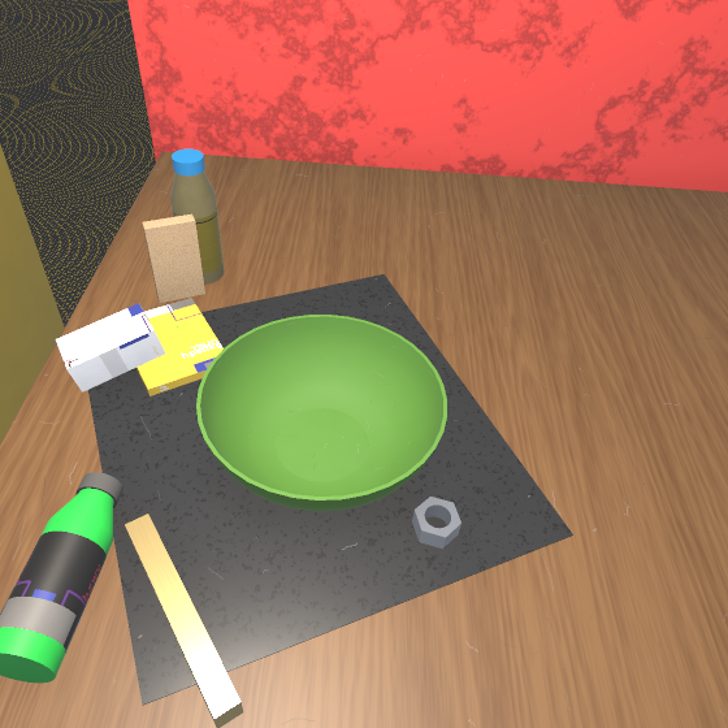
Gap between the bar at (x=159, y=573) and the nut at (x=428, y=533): 6.5 inches
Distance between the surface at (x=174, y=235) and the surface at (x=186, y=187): 1.9 inches
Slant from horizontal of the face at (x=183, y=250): 90 deg
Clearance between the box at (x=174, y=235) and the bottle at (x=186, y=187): 0.2 inches
